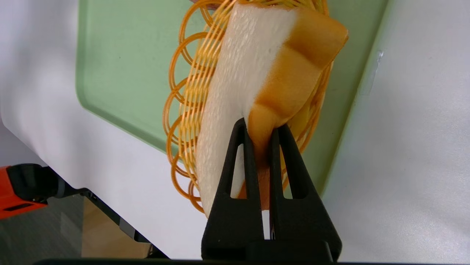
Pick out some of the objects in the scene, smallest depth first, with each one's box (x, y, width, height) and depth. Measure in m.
yellow wicker basket: [163, 0, 170, 212], 0.186 m
green tray: [76, 0, 310, 192], 0.302 m

